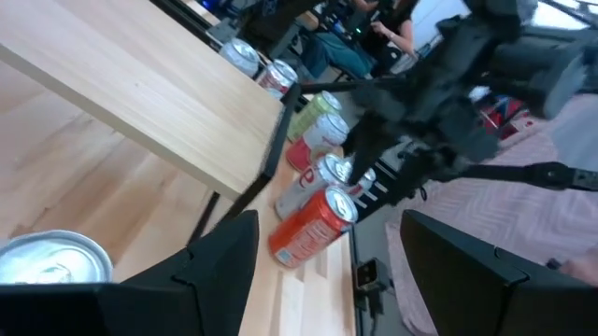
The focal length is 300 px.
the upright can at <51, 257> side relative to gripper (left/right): Left.
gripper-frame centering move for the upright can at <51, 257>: Left 13.8 cm, down 3.9 cm.
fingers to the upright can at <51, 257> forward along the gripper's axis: 3.2 cm.
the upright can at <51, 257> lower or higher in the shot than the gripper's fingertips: Lower.
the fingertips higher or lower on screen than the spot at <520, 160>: Lower.
